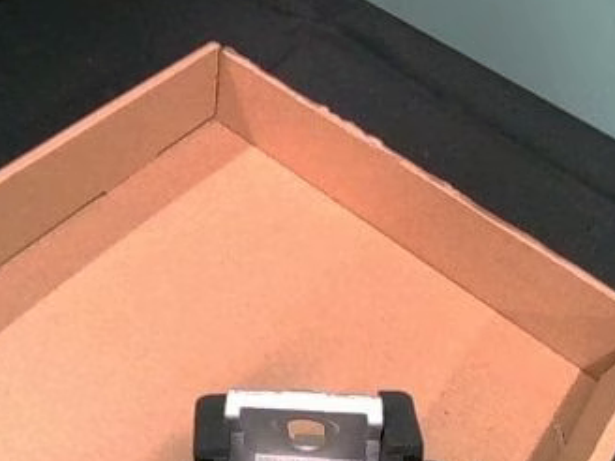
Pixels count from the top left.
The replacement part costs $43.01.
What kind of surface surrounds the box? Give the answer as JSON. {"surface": "a black, cloth-like surface"}
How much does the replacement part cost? $43.01
Tell me which of pixel (300, 343) and pixel (227, 118) is more distant from the lens. Return JSON. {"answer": "pixel (227, 118)"}
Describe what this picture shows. A black and silver gripper part reaches into view over an open, empty, shallow cardboard box.
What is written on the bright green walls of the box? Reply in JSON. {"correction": "The box walls are plain brown cardboard, not bright green, and no writing is visible on them."}
Please compute the straight-line distance between pixel (89, 381) and the box floor at (214, 289). (Unit: cm) Return JSON. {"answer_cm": 5.6}
Pixel (89, 381) and pixel (460, 272): which of them is farther from the lens? Return JSON. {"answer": "pixel (460, 272)"}
